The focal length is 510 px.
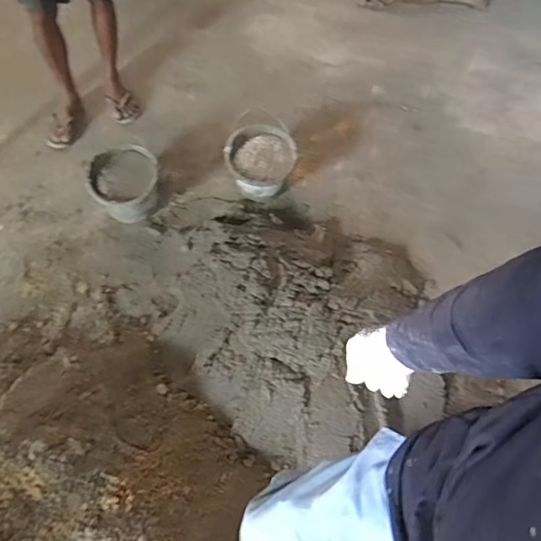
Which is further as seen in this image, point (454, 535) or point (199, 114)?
point (199, 114)

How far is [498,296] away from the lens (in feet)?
1.450

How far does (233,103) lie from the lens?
204.4cm

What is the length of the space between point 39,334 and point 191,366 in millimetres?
474

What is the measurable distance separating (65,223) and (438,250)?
1236mm

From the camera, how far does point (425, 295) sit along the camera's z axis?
159.0cm

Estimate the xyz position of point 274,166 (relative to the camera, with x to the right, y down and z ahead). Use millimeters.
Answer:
(12, -335, 1662)

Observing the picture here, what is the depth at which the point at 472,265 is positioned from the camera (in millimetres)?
1650

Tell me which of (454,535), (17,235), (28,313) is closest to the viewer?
(454,535)

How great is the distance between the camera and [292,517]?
636 millimetres

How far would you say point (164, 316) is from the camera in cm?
151.8

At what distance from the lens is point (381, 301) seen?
1.499m

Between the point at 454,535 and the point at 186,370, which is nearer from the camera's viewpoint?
the point at 454,535

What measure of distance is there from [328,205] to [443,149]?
56.7cm

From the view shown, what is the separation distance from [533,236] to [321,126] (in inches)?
34.79

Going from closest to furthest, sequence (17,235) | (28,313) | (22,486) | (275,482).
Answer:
(275,482) → (22,486) → (28,313) → (17,235)

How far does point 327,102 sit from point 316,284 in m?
0.947

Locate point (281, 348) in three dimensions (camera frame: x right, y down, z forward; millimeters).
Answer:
(30, 206, 1363)

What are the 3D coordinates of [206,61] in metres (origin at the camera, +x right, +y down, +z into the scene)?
(-0.268, -0.870, 2.141)

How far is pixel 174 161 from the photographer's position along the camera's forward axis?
6.129ft

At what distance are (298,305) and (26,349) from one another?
775 mm

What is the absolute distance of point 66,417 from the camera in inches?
47.13

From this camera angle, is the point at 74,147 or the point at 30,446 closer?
the point at 30,446
